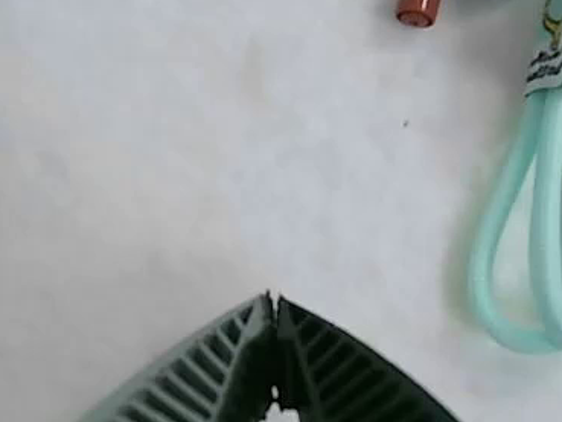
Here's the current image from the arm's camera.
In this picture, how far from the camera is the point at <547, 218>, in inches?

The camera is 5.6 inches from the point at <547, 218>.

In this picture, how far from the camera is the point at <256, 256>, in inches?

The camera is 6.2 inches from the point at <256, 256>.

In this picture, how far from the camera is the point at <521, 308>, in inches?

The camera is 6.0 inches from the point at <521, 308>.

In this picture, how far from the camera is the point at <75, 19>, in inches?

The camera is 6.8 inches from the point at <75, 19>.

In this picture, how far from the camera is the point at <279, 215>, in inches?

The camera is 6.2 inches from the point at <279, 215>.

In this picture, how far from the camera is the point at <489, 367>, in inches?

The camera is 6.0 inches from the point at <489, 367>.

